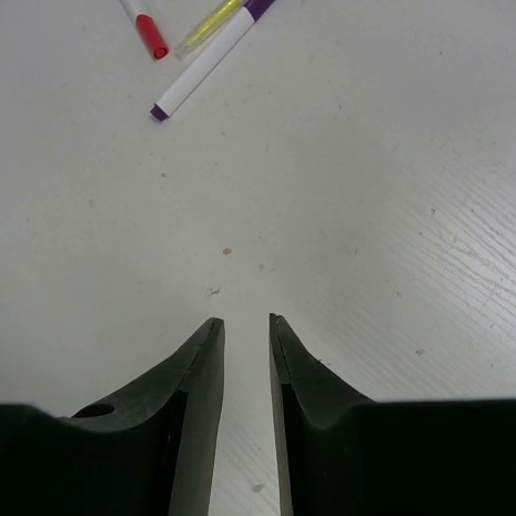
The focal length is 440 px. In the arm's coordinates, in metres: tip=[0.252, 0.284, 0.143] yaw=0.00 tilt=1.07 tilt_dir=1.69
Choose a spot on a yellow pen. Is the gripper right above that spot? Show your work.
Yellow pen: pixel (182, 49)
Spot straight below the gripper: (296, 336)
Offset right in the image ≈ -0.072 m
Offset up in the image ≈ 0.195 m
Image right, in the arm's axes = (cos(yaw), sin(yaw)) = (cos(0.00), sin(0.00)) = (1.000, 0.000)
Image up, in the arm's axes = (-sin(yaw), cos(yaw)) = (0.000, 1.000)
Move = offset right × image right + offset up × image up = -0.072 × (1.000, 0.000) + 0.195 × (0.000, 1.000) = (-0.072, 0.195) m
Goal = tip + move = (0.252, 0.284) + (-0.072, 0.195) = (0.180, 0.479) m
Distance to move = √((-0.072)² + 0.195²) = 0.208 m
Lined up (within 0.02 m)? 0.208 ≥ 0.02, so no
